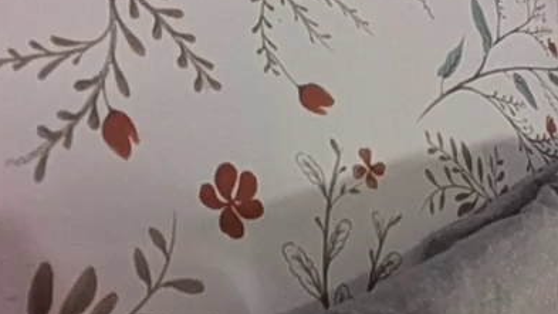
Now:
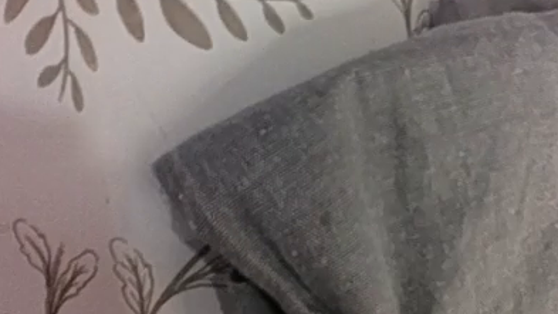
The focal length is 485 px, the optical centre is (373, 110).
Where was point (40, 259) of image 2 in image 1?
out of view
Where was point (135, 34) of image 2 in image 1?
out of view
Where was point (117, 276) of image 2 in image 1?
out of view
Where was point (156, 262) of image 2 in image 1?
out of view
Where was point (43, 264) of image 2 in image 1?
out of view
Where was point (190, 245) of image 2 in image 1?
out of view
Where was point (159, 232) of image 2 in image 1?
out of view
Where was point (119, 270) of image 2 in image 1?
out of view
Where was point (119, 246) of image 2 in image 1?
out of view
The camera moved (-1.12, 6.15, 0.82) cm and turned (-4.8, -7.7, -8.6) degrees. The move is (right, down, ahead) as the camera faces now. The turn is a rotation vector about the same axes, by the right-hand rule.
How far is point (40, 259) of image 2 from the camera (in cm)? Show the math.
Same point in image 1: out of view, so can't triangulate
Depth by eye ~ 6.4 cm
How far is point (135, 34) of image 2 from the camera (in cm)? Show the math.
Same point in image 1: out of view, so can't triangulate
Depth by eye ~ 7.8 cm
